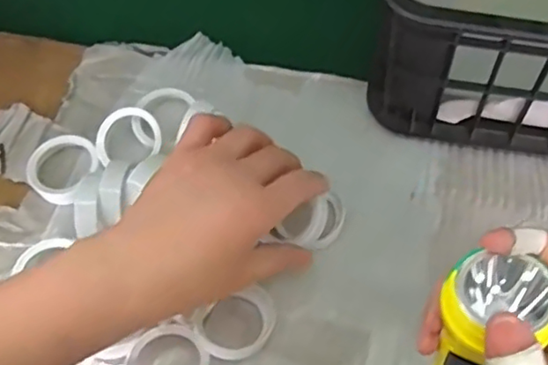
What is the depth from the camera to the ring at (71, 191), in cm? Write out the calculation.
Edge pixels: (82, 137), (40, 196)
Physical size across the line of sight ≈ 5.5 cm
Apparent size = √((82 - 40)² + (196 - 137)²) = 72 px
Focal length ≈ 580 px
Distance = focal length × physical size / apparent size = 580 × 5.5 / 72 = 44.3 cm
